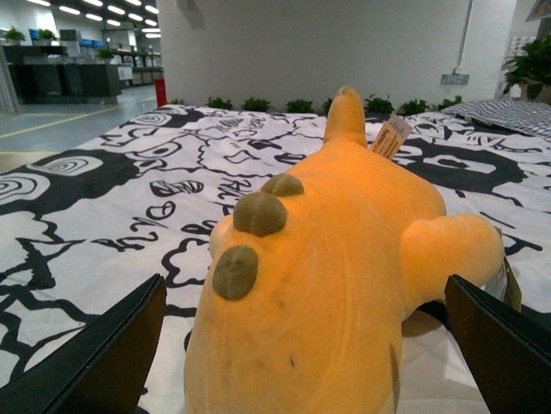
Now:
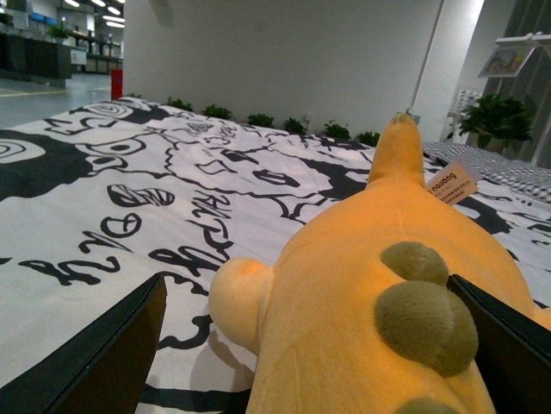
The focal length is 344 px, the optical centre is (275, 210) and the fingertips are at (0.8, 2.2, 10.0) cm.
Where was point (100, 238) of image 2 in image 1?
[145, 221]
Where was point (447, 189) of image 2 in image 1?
[386, 142]
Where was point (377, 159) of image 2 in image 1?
[327, 128]
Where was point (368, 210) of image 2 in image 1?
[301, 165]
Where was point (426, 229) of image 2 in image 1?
[329, 172]
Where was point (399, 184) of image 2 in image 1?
[337, 143]
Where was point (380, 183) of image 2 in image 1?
[325, 145]
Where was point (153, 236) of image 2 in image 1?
[184, 216]
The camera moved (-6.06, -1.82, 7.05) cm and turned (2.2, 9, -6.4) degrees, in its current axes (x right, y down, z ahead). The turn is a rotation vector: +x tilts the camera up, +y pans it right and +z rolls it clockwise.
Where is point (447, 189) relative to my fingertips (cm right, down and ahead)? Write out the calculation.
In image 1: (386, 142)
Lens distortion: small
Without the rotation = (386, 142) rotated by (-2.2, -9, 6.4) degrees = (334, 167)
Shift in x = 334 - 447 = -113 px
Pixels from centre = 334 - 275 = 59 px
Depth = (focal length * move right - pixels from centre * move ahead) / shift = (344 * (-6.06) - 59 * 7.05) / (-113) = (-2084.64 - 415.95) / (-113) = -2500.59 / (-113) = 22.1 cm
Right of the camera = (x - centre x) * depth / focal length = (447 - 275) * 22.1 / 344 = 11.1 cm
Down from the camera = (y - centre y) * depth / focal length = (189 - 210) * 22.1 / 344 = -1.3 cm
From the fingertips = (right, down, depth) - fingertips = (11.1, -1.3, 22.1) - (0.8, 2.2, 10.0) = (10.3, -3.5, 12.1) cm
Between the fingers? no
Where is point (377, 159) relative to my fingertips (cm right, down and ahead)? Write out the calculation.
In image 1: (327, 128)
Lens distortion: small
Without the rotation = (327, 128) rotated by (-2.2, -9, 6.4) degrees = (280, 146)
Shift in x = 280 - 377 = -97 px
Pixels from centre = 280 - 275 = 5 px
Depth = (focal length * move right - pixels from centre * move ahead) / shift = (344 * (-6.06) - 5 * 7.05) / (-97) = (-2084.64 - 35.25) / (-97) = -2119.89 / (-97) = 21.9 cm
Right of the camera = (x - centre x) * depth / focal length = (377 - 275) * 21.9 / 344 = 6.5 cm
Down from the camera = (y - centre y) * depth / focal length = (159 - 210) * 21.9 / 344 = -3.2 cm
From the fingertips = (right, down, depth) - fingertips = (6.5, -3.2, 21.9) - (0.8, 2.2, 10.0) = (5.7, -5.4, 11.9) cm
Between the fingers? no
